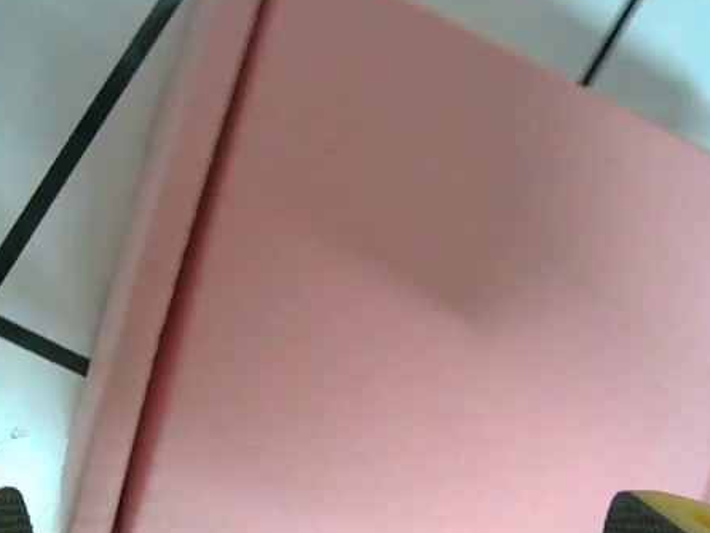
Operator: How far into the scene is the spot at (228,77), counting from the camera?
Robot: Around 9.5 centimeters.
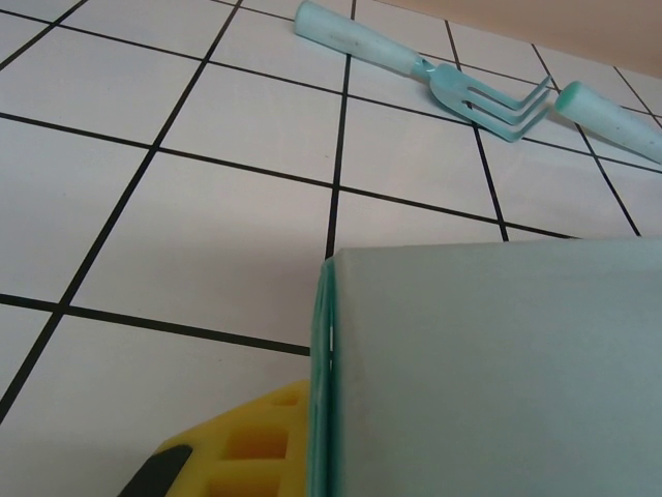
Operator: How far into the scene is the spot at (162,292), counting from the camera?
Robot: Around 16.6 centimeters.
